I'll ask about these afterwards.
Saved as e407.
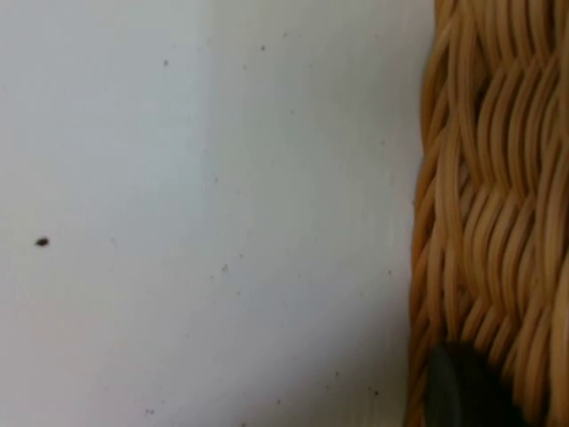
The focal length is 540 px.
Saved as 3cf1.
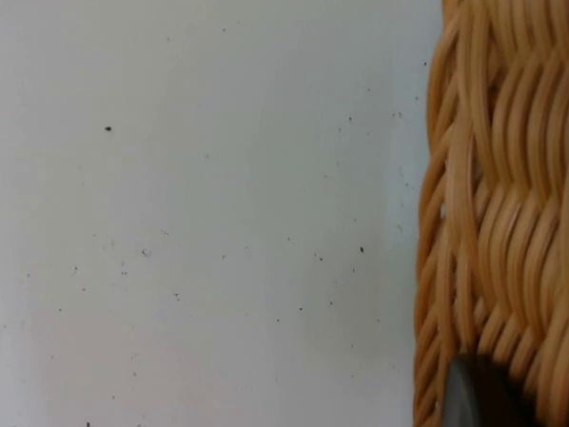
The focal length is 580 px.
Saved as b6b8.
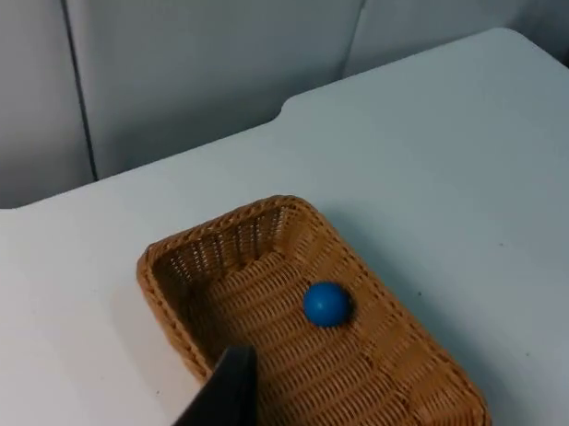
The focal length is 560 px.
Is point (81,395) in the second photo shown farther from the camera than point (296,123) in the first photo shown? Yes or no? Yes.
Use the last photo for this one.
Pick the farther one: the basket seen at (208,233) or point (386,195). point (386,195)
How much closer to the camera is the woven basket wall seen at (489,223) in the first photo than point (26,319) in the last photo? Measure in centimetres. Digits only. 40
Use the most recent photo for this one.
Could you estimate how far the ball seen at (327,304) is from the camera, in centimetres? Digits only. 54
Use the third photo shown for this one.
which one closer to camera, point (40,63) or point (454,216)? point (40,63)
